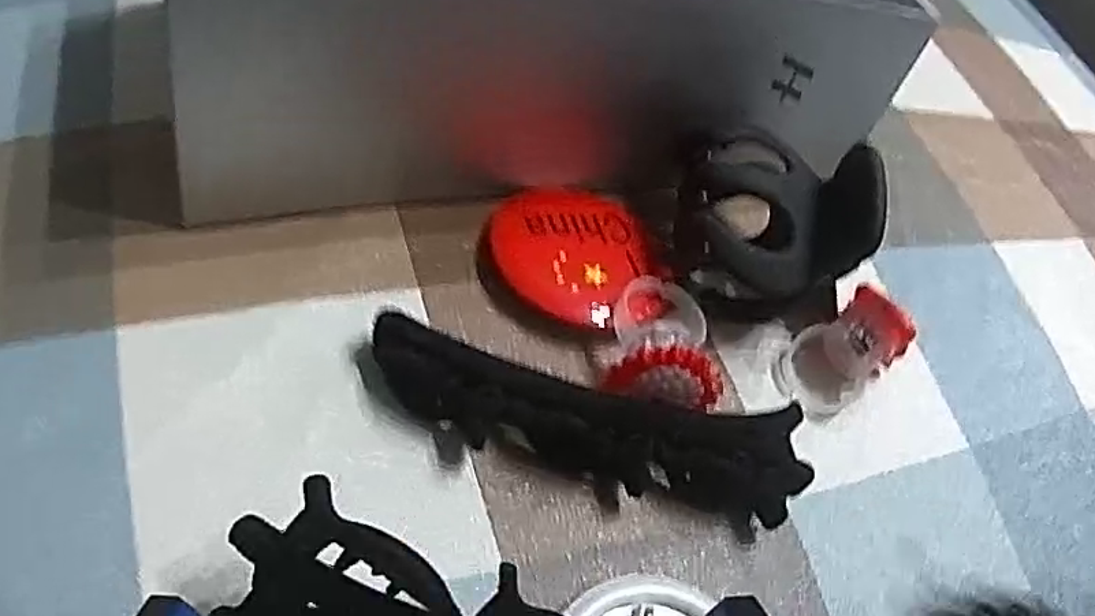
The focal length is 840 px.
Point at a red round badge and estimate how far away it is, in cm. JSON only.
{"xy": [569, 252], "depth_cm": 18.0}
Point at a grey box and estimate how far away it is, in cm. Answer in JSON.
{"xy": [386, 23], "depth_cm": 14.2}
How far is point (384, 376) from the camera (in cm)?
16.5
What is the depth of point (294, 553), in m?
0.119
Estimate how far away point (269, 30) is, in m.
0.136
